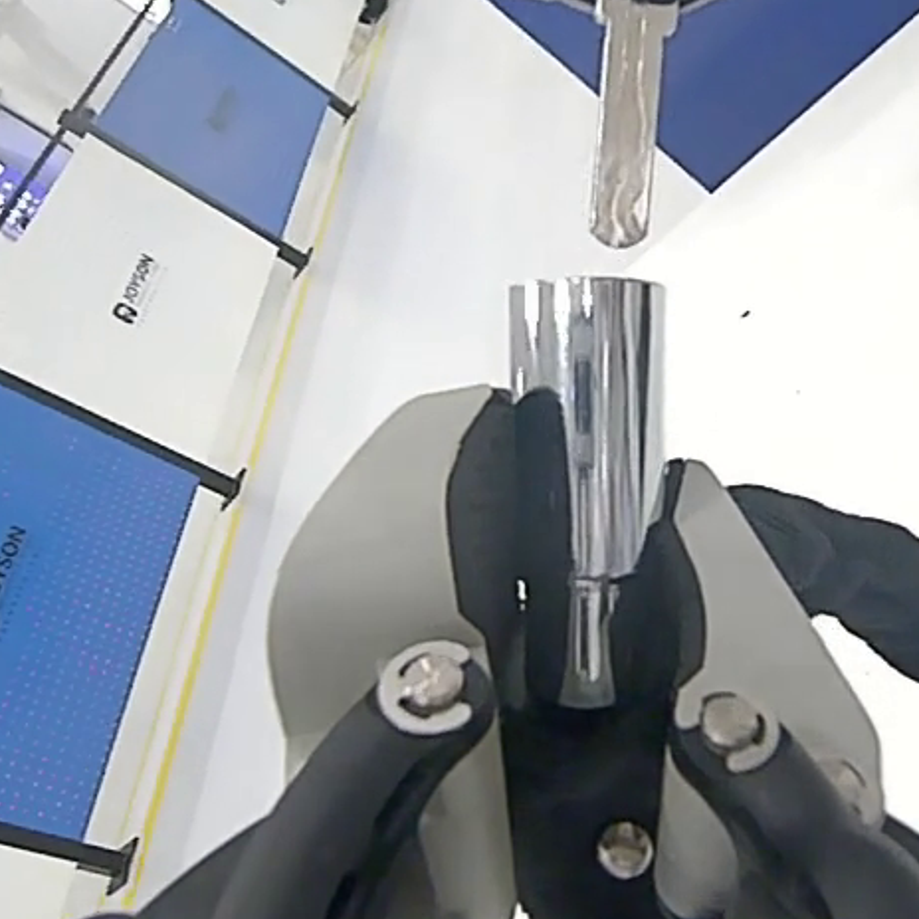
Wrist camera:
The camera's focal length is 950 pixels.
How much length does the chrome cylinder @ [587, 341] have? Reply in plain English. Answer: End to end, the chrome cylinder @ [587, 341] spans about 51 millimetres.
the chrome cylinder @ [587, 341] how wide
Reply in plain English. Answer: A grasp on the chrome cylinder @ [587, 341] requires a jaw opening of about 17 millimetres.
